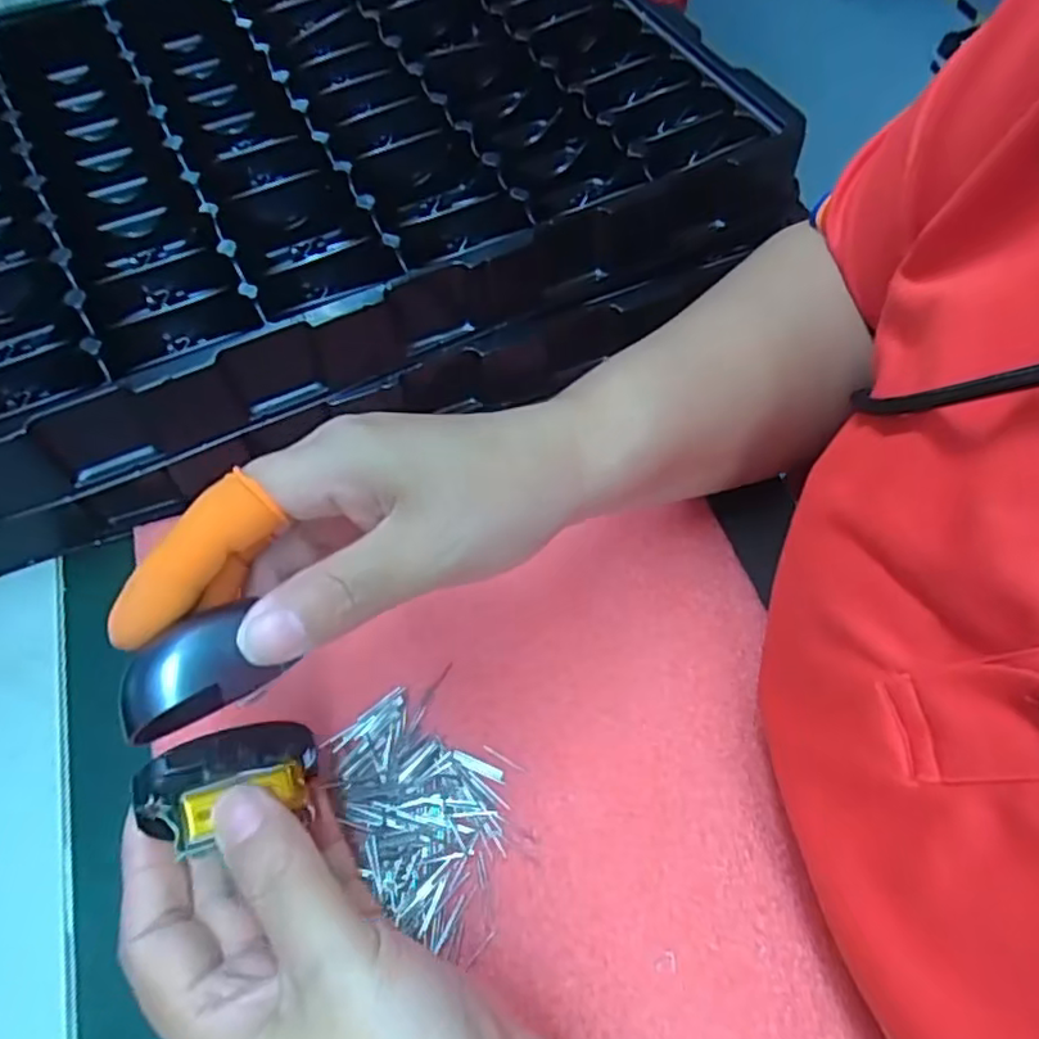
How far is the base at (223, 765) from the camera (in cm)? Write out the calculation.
Edge pixels: (134, 820), (317, 748)
Actual size ≈ 6.0 cm
Size in pixels = √((317 - 134)² + (820 - 748)²) = 197 px
Focal length ≈ 750 px
Distance from the camera = focal length × actual size / size in pixels = 750 × 6.0 / 197 = 22.8 cm
